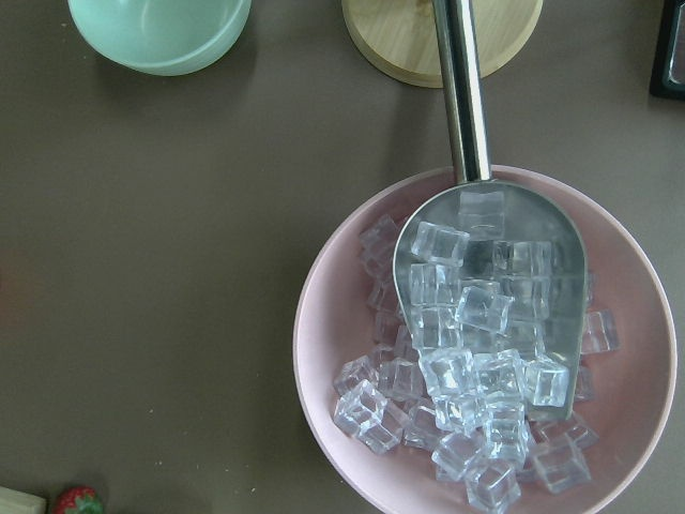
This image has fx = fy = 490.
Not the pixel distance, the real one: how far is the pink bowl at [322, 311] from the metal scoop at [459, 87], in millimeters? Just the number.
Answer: 146
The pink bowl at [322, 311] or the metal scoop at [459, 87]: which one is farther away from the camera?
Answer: pink bowl
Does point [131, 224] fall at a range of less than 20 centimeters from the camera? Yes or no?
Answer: no
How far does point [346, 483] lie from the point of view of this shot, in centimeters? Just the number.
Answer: 35.9
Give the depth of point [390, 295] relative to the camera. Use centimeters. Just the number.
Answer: 33.5
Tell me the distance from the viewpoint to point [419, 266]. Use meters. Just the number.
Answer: 0.277
